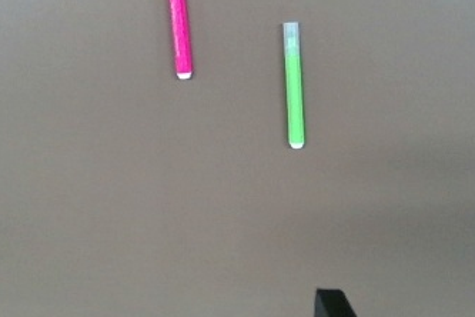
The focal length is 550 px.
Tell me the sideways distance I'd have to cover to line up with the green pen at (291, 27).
Right 11.5 centimetres
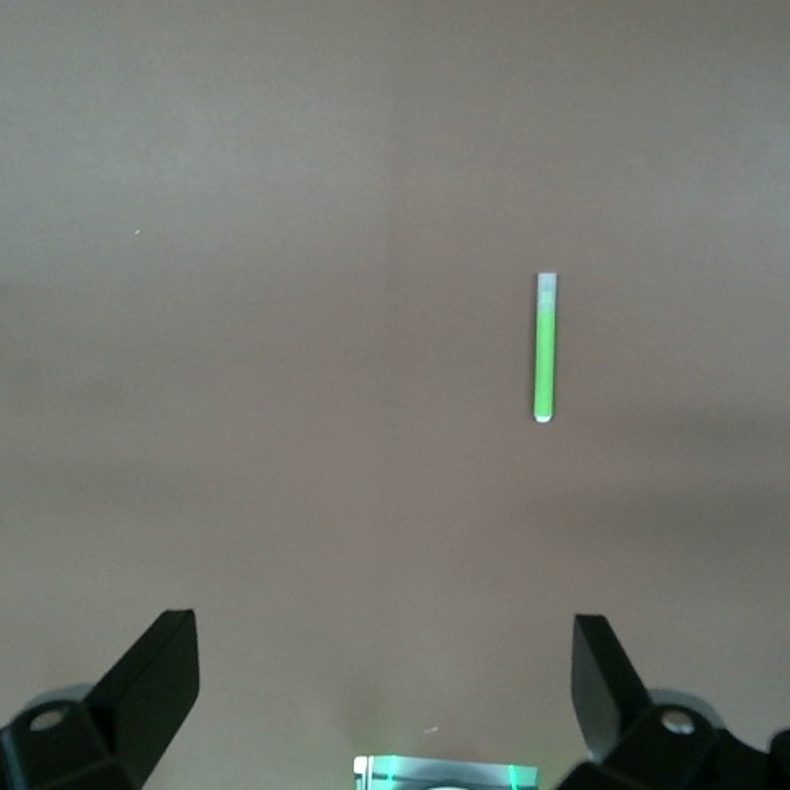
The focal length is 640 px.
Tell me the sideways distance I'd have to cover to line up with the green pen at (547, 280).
Right 11.2 centimetres
